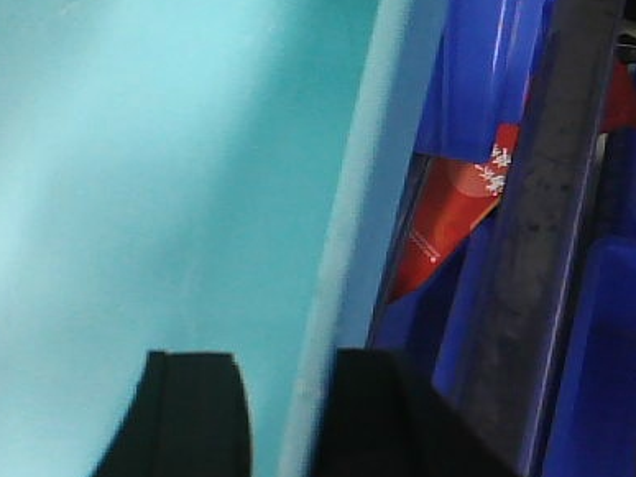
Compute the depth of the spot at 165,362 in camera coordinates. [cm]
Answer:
11 cm
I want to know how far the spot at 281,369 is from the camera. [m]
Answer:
0.22 m
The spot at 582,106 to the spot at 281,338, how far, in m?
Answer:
0.28 m
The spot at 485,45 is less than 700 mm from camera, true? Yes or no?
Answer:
Yes
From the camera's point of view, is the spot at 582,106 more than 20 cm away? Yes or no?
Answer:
Yes
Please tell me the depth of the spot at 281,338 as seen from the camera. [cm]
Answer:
22 cm
